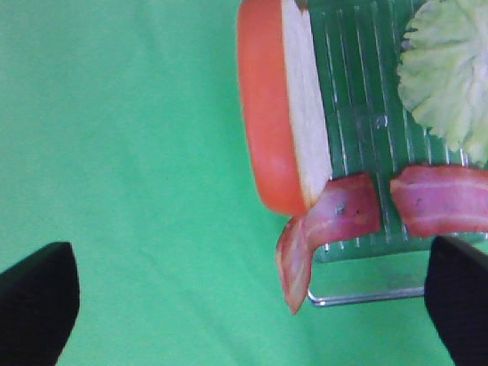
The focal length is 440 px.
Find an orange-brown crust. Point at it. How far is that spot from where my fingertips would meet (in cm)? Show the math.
Where the fingertips would meet: pixel (251, 269), depth ≈ 12.1 cm
Orange-brown crust: pixel (260, 22), depth ≈ 16.8 cm
Ahead = object depth − fingertip depth = 16.8 − 12.1 = 4.7 cm
Right of the fingertips ≈ 0.3 cm
Down from the fingertips ≈ -8.2 cm
Straight-line distance = √(ahead² + right² + down²) = √(4.7² + 0.3² + (-8.2)²) = 9.5 cm
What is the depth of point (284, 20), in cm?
16.9
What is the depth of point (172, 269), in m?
0.33
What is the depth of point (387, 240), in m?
0.31
